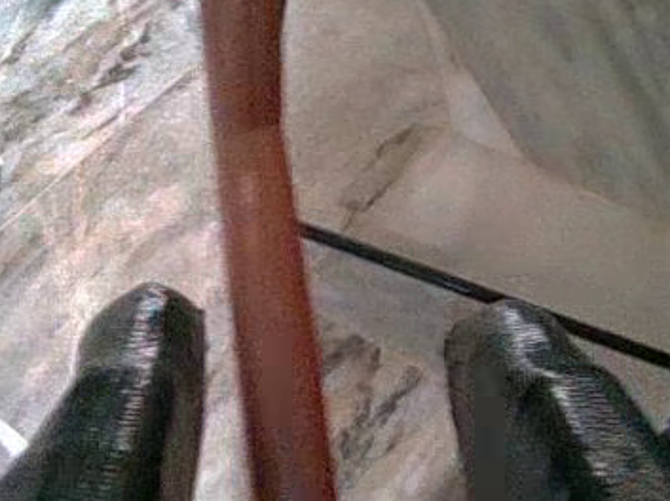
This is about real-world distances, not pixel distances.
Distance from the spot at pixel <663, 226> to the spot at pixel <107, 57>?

About 72.4 cm, straight-line.

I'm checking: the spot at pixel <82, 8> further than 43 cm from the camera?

Yes.

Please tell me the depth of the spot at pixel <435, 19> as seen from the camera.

That's 106.9 cm.

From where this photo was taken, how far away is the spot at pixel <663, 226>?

95.6 cm, roughly.

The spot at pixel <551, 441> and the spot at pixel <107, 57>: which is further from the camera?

The spot at pixel <107, 57> is deeper.

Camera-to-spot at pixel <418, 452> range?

Close to 81.0 cm.

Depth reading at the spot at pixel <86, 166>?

Close to 92.2 cm.

